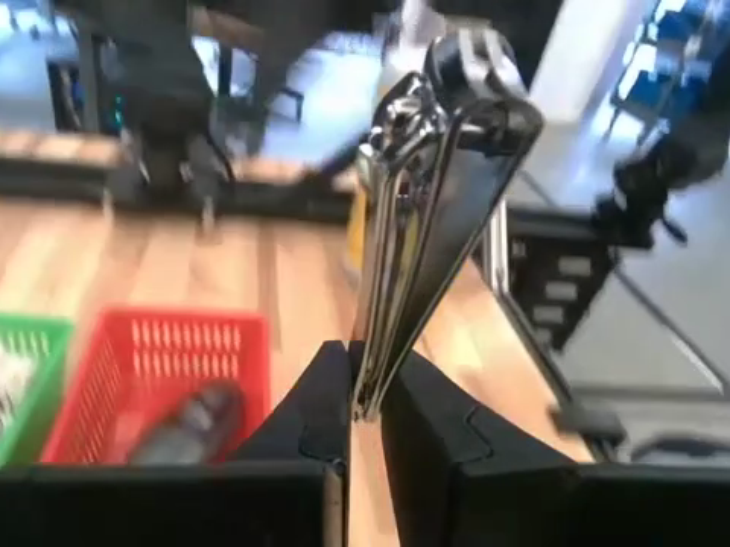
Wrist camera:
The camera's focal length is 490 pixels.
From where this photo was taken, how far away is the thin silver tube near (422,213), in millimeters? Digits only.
75
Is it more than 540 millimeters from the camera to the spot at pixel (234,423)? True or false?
False.
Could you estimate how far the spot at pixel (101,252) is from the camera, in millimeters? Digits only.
461
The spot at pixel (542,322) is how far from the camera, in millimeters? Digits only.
719
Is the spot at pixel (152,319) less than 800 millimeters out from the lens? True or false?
True.
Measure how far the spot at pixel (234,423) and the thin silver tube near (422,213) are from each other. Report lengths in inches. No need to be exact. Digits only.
10
